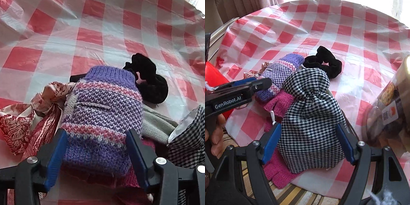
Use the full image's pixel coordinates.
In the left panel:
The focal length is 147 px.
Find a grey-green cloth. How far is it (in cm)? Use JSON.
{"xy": [158, 122], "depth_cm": 16.8}
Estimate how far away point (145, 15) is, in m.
0.381
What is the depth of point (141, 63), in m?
0.226
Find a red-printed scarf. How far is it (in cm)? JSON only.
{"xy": [27, 119], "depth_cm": 13.7}
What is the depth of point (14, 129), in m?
0.125
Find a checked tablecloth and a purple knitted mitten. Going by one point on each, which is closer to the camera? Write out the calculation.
Checked tablecloth: pixel (27, 29), depth ≈ 24.9 cm
Purple knitted mitten: pixel (98, 117), depth ≈ 12.2 cm
Comparison: 12.2 < 24.9
Closer to the camera: purple knitted mitten
